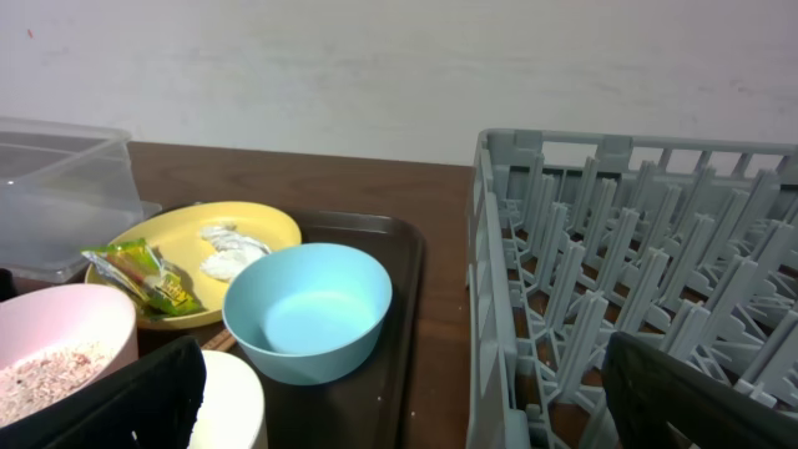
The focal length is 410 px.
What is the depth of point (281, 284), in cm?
32.9
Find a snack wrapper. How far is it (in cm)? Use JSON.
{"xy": [129, 266], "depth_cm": 36.0}
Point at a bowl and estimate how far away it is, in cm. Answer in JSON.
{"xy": [308, 297], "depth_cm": 33.9}
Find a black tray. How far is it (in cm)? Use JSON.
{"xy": [342, 413], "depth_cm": 26.0}
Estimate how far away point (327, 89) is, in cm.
57.4
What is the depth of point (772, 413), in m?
0.060
